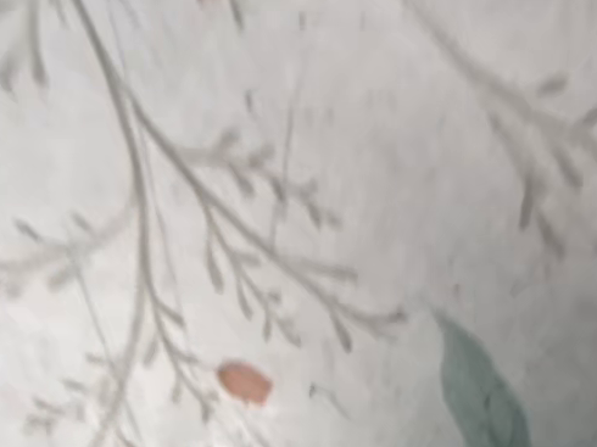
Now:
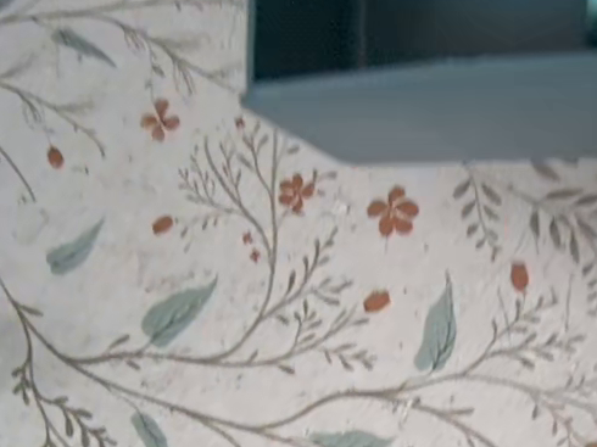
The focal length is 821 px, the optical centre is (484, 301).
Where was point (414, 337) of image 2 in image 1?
out of view
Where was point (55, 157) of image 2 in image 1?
out of view
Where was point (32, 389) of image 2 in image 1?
out of view
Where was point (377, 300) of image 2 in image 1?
out of view
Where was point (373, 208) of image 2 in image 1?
out of view
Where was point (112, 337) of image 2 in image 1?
out of view
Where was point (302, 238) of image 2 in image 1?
out of view
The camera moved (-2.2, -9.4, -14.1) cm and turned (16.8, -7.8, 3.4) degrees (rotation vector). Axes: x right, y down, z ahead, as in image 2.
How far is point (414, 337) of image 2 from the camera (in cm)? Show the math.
Match in image 1: out of view, so can't triangulate
Depth ≈ 27.6 cm
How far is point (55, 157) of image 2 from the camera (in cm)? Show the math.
Match in image 1: out of view, so can't triangulate
Depth ≈ 30.1 cm
